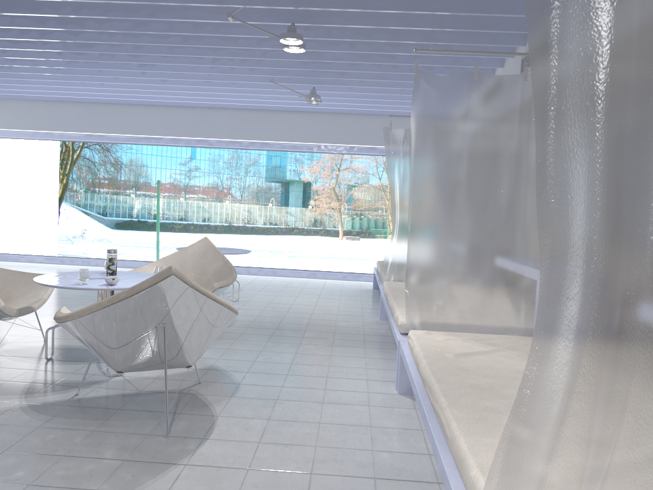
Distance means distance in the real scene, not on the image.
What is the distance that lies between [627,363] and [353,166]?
9065mm

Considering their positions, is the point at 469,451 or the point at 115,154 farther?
the point at 115,154

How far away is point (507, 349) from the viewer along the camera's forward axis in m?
2.77

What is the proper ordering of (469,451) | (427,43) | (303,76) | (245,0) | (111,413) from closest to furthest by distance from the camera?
(469,451) < (111,413) < (245,0) < (427,43) < (303,76)

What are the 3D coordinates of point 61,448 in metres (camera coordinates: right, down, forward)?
(-1.10, 0.84, 2.34)

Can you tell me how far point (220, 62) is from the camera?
5.78m

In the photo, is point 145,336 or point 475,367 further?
point 145,336

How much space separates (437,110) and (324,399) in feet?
5.70

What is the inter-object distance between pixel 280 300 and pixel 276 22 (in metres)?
3.10

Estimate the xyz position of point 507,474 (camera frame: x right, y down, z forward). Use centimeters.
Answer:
(36, 46, 113)

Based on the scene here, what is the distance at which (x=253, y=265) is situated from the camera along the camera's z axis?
33.5 ft

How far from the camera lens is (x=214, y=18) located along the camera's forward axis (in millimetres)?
4374

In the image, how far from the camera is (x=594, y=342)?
1033 mm

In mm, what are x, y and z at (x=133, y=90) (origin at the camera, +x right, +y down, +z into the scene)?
(-2591, -2077, 7595)

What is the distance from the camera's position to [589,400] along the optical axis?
1.04 m

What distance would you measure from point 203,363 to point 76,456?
1426mm

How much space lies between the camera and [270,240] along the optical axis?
1015 centimetres

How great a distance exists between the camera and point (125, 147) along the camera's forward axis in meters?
10.2

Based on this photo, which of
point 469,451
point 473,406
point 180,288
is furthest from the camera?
point 180,288

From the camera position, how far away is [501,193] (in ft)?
10.6

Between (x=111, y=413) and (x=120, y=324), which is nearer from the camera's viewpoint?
(x=120, y=324)

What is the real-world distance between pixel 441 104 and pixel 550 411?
7.88 ft

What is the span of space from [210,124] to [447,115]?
5.73m
